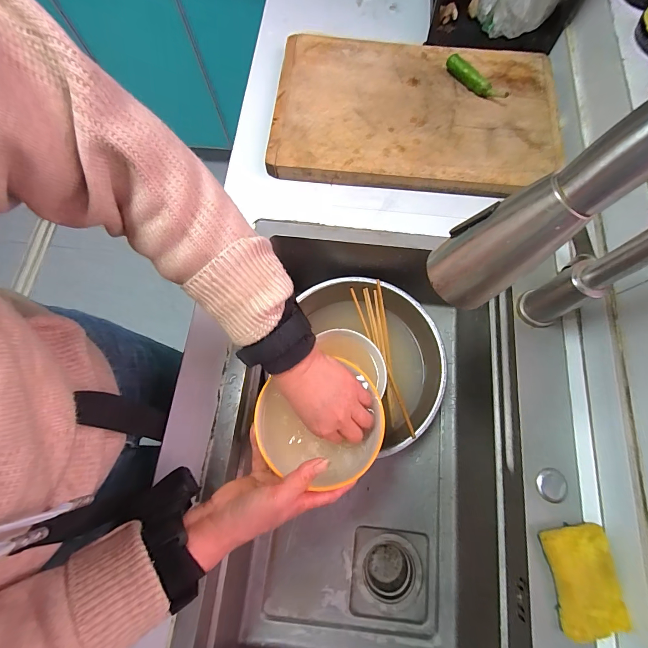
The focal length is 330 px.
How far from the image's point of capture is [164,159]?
0.704ft

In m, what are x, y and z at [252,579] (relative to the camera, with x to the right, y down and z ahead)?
(-0.115, 0.415, 0.548)

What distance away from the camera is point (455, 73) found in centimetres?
53.4

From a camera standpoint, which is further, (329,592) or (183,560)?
(329,592)

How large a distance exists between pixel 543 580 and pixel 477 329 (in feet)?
1.19

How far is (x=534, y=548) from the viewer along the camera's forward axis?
376 millimetres

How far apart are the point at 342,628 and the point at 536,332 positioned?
547 millimetres

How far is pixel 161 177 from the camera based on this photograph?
0.21m

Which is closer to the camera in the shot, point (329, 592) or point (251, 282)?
point (251, 282)

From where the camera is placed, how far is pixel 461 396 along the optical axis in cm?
62.9

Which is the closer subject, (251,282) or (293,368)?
(251,282)

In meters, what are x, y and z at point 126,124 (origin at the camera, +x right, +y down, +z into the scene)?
(-0.115, -0.116, 0.194)

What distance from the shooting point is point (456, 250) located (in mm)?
210

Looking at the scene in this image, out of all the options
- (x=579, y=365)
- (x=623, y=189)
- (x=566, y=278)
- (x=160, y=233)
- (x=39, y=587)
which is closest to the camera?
(x=623, y=189)

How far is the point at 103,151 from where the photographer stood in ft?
0.63

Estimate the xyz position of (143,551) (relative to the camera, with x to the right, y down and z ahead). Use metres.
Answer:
(-0.148, 0.187, 0.280)

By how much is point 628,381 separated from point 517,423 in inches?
5.27

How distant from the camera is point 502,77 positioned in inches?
21.31

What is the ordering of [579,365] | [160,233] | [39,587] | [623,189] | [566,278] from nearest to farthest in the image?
[623,189] → [160,233] → [39,587] → [566,278] → [579,365]

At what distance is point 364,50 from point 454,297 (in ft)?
1.85

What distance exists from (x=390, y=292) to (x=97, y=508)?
0.47 m

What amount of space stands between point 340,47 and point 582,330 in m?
0.60

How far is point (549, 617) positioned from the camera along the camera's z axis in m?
0.35
